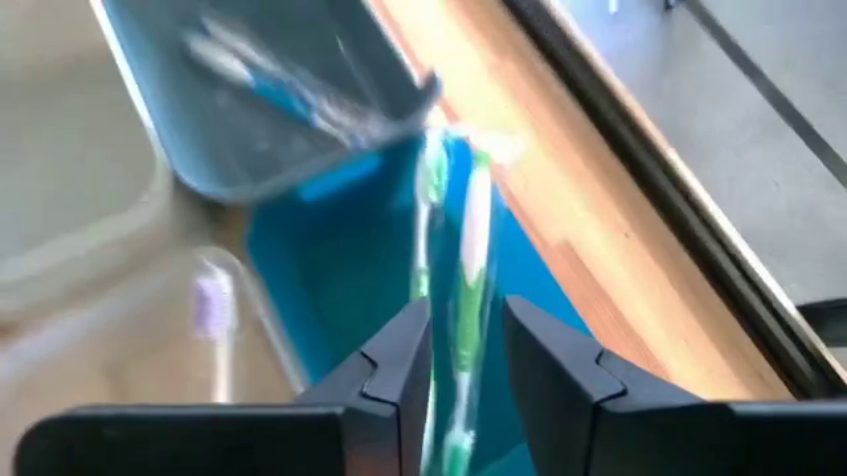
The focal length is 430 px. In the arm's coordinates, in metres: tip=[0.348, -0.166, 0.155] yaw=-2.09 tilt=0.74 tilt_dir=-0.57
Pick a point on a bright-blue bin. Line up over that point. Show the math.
Bright-blue bin: pixel (331, 232)
Spot straight below the gripper: (442, 361)
Offset right in the image ≈ -0.068 m
Offset up in the image ≈ 0.080 m
Image right, in the arm's axes = (cos(yaw), sin(yaw)) = (cos(-2.09), sin(-2.09)) = (-0.496, -0.868)
Image up, in the arm's axes = (-sin(yaw), cos(yaw)) = (0.868, -0.496)
Move = offset right * image right + offset up * image up = -0.068 * (-0.496, -0.868) + 0.080 * (0.868, -0.496) = (0.103, 0.019) m
Target = tip + move = (0.348, -0.166) + (0.103, 0.019) = (0.451, -0.147) m
Length of the move = sqrt(0.103^2 + 0.019^2) = 0.105 m
Lined up before the move (within 0.02 m)? 0.105 >= 0.02, so no
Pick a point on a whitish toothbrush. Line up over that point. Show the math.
Whitish toothbrush: pixel (430, 171)
Spot straight below the gripper: (442, 361)
Offset right in the image ≈ -0.009 m
Offset up in the image ≈ 0.092 m
Image right, in the arm's axes = (cos(yaw), sin(yaw)) = (cos(-2.09), sin(-2.09)) = (-0.496, -0.868)
Image up, in the arm's axes = (-sin(yaw), cos(yaw)) = (0.868, -0.496)
Move = offset right * image right + offset up * image up = -0.009 * (-0.496, -0.868) + 0.092 * (0.868, -0.496) = (0.084, -0.038) m
Target = tip + move = (0.348, -0.166) + (0.084, -0.038) = (0.432, -0.204) m
Length of the move = sqrt(0.084^2 + (-0.038)^2) = 0.092 m
Lined up before the move (within 0.02 m)? 0.092 >= 0.02, so no
